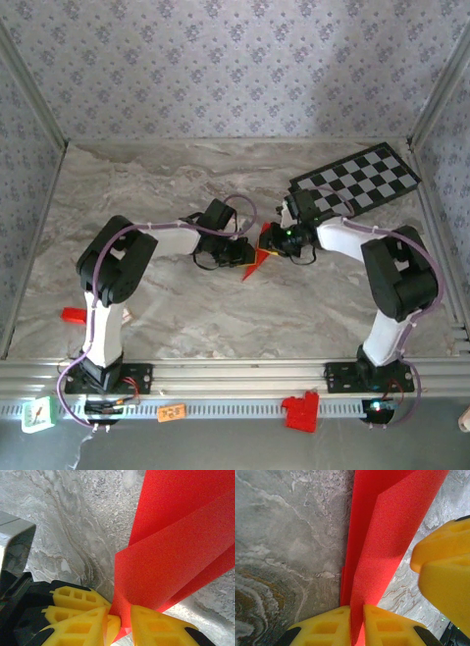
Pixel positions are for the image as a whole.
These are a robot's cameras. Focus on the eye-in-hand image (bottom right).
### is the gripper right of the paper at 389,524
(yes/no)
No.

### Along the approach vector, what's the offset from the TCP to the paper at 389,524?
0.2 inches.

